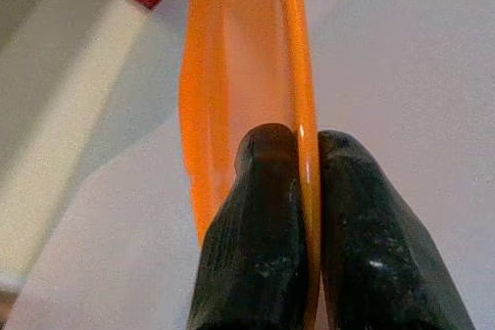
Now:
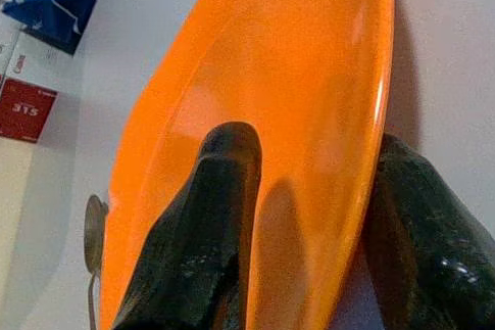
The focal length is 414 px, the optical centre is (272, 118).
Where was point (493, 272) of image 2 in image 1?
on the gripper
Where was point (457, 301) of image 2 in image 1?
on the gripper
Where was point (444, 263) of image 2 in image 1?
on the gripper
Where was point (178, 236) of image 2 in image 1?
on the gripper
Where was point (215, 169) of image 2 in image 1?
on the gripper
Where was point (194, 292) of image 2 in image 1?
on the gripper
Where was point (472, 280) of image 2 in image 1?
on the gripper
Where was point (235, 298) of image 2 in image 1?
on the gripper
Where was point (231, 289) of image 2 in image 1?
on the gripper
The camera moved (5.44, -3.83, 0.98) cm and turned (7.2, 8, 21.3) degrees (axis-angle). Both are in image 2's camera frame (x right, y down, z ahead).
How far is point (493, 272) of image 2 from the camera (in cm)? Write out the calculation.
In image 1: it moves with the camera, so can't triangulate
Depth by eye ≈ 5.9 cm
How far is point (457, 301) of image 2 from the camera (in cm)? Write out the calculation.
In image 1: it moves with the camera, so can't triangulate
Depth by eye ≈ 5.8 cm
